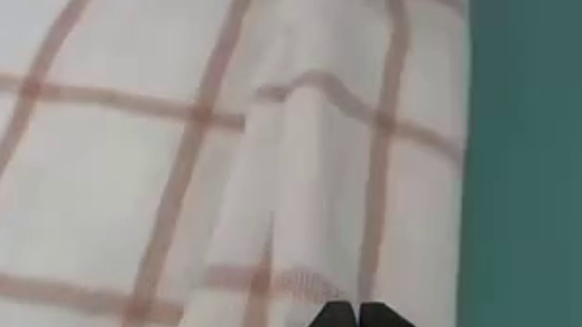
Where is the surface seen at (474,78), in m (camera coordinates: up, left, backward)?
(0.030, -0.066, -0.227)

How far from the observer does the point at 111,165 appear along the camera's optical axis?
0.196 meters

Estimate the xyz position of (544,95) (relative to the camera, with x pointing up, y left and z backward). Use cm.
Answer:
(2.3, -8.9, -22.2)

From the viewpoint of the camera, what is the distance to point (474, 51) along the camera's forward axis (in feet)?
0.770

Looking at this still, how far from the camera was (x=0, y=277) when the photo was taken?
17.8cm

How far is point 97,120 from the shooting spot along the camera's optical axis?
20.4 cm

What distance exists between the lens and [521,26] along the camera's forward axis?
0.795 ft

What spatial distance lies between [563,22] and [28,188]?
0.202 meters

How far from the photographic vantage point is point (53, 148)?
0.199m

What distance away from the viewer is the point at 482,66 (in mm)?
230

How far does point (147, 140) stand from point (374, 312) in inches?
4.79

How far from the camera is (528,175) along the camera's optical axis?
0.203 meters

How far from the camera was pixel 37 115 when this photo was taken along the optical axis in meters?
0.205

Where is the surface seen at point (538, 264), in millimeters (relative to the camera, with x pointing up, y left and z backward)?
(-30, -74, -184)

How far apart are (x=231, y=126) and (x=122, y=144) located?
0.113 ft

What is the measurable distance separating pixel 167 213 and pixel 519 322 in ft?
0.352

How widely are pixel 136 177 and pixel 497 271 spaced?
113 mm
